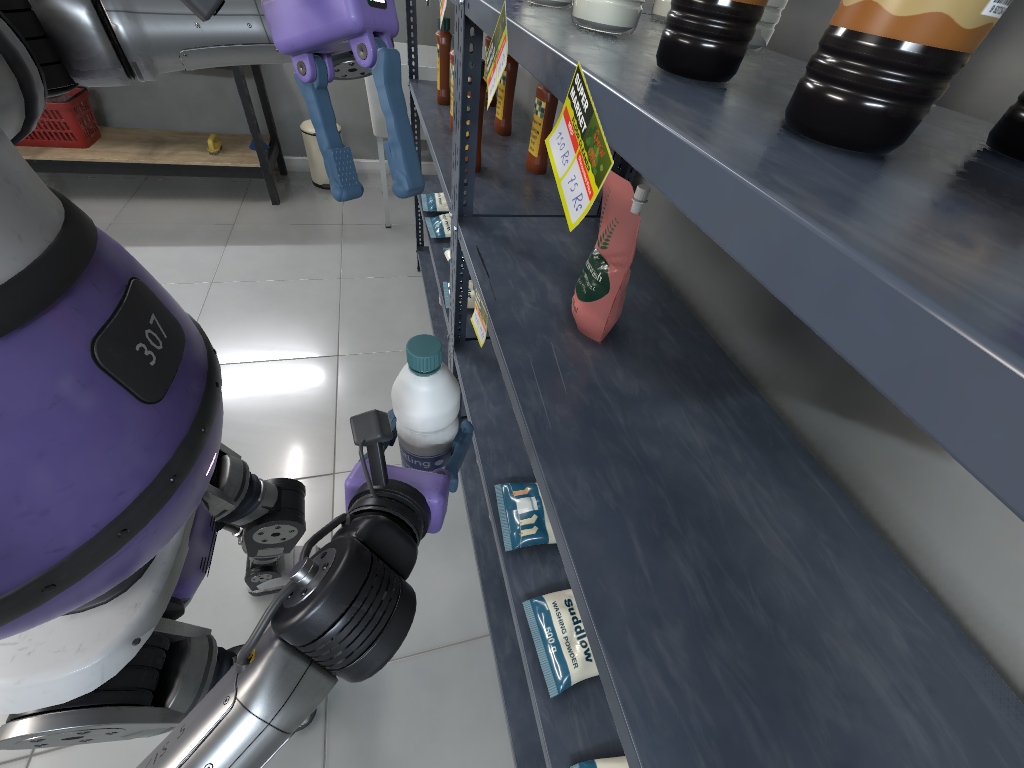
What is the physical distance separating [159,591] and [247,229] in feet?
8.083

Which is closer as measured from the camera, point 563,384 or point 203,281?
point 563,384

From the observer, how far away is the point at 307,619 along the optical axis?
23.8cm

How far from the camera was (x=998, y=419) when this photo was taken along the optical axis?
0.112 meters

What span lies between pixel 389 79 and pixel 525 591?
78.2cm

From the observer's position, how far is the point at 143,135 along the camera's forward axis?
2526 mm

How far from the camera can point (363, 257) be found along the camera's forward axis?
2.368 meters

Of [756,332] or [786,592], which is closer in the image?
[786,592]

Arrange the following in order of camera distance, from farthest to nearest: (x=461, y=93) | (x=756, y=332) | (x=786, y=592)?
1. (x=461, y=93)
2. (x=756, y=332)
3. (x=786, y=592)

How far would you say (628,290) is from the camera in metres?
0.817

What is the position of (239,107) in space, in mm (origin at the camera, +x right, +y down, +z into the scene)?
(-1781, -1807, 2677)

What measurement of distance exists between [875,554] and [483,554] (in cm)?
91.2

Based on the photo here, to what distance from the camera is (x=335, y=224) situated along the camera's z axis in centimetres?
257.9

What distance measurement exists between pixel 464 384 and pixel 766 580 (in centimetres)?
80.1

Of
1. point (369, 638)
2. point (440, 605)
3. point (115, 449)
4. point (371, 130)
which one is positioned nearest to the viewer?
point (369, 638)

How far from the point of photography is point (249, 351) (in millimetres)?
1772

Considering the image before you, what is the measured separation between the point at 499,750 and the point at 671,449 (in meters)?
0.954

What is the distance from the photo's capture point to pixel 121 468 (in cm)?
35.5

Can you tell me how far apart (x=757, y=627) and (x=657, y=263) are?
2.344 feet

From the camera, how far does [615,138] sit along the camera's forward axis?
27.8cm

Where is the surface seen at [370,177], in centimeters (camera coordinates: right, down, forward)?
(-107.2, -156.5, 310.4)

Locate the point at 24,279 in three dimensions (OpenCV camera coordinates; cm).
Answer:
(-34.4, -7.4, 28.9)

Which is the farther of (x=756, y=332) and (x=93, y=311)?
(x=756, y=332)
